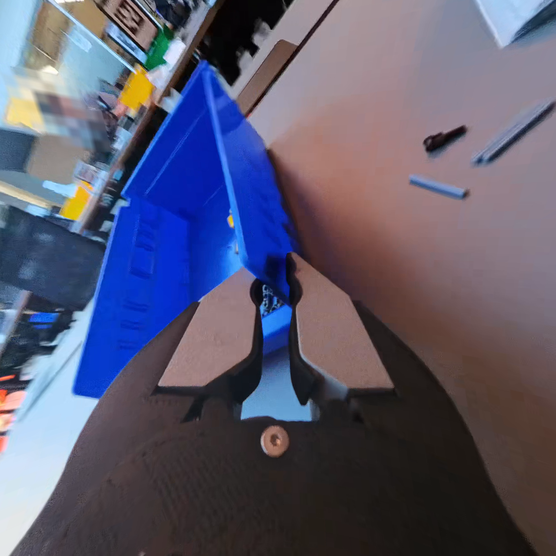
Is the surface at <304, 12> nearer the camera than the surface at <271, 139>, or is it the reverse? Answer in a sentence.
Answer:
The surface at <271, 139> is the nearer one.
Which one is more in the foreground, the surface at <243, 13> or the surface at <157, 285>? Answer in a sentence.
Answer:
The surface at <157, 285> is the nearer one.
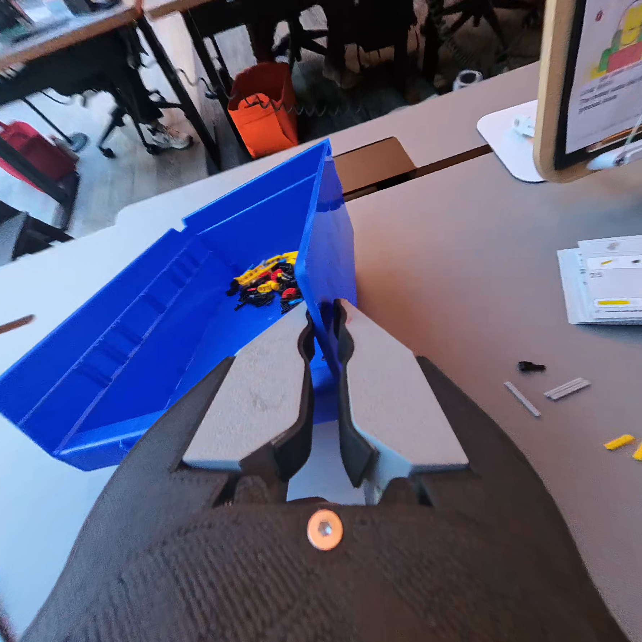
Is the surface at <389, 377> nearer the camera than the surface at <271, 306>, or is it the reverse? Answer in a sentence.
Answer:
The surface at <389, 377> is the nearer one.
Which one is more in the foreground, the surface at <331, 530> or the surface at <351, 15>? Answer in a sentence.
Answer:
The surface at <331, 530> is the nearer one.
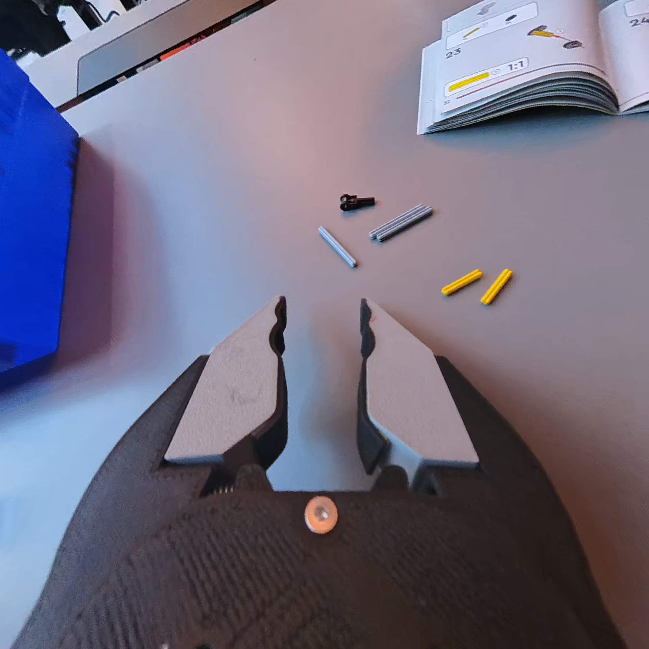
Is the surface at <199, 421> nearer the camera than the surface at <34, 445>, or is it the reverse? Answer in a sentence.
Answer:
The surface at <199, 421> is the nearer one.
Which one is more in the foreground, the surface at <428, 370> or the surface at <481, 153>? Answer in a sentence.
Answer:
The surface at <428, 370> is the nearer one.
